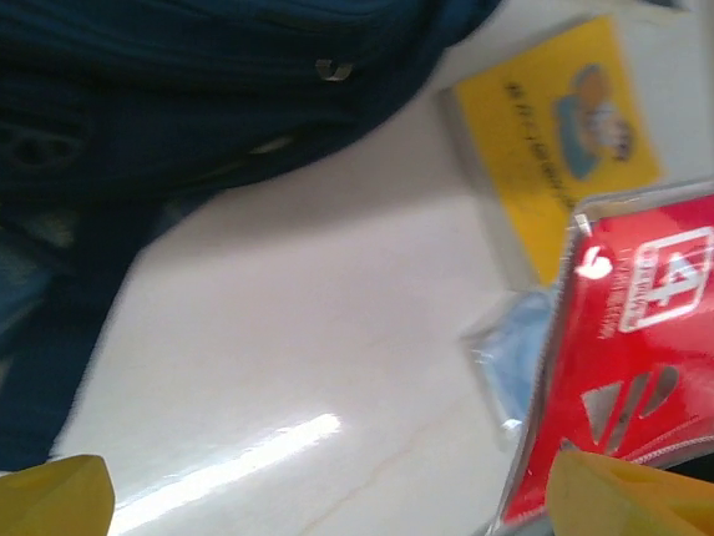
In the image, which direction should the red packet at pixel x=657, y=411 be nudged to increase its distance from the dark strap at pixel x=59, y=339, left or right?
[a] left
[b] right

[b]

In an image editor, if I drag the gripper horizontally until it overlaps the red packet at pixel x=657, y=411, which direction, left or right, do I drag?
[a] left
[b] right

[b]

